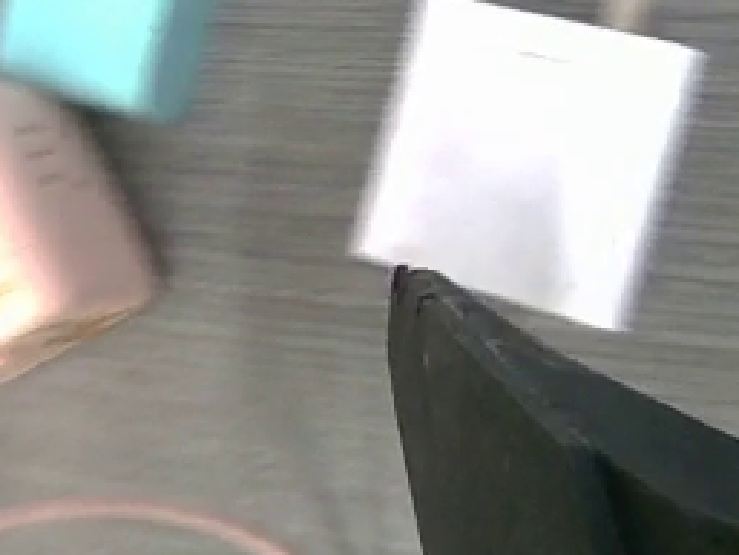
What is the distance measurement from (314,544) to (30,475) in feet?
0.25

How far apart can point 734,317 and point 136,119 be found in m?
0.14

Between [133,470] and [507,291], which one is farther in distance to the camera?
[133,470]

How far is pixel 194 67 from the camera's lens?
27.0 cm

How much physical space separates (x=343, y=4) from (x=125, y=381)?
10.6 centimetres

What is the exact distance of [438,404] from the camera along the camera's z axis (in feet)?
0.41

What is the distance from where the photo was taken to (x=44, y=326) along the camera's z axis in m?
0.22

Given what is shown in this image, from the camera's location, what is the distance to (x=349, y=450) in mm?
267

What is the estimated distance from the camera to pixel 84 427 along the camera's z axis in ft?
0.92

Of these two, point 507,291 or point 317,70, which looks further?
point 317,70

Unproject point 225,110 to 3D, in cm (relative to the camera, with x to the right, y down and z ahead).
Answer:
(-3.5, -4.0, 26.9)

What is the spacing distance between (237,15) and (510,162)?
81 mm

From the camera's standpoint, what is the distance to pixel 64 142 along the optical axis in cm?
25.3

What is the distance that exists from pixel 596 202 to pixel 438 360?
0.365 ft

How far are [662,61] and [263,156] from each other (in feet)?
0.30

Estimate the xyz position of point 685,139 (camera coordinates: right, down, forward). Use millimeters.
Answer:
(65, -29, 249)

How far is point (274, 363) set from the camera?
269 millimetres

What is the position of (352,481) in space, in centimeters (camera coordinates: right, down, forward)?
(-0.5, 4.6, 26.7)

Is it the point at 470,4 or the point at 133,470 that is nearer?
the point at 470,4

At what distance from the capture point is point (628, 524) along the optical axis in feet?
0.26

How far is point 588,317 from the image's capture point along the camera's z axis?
0.748ft
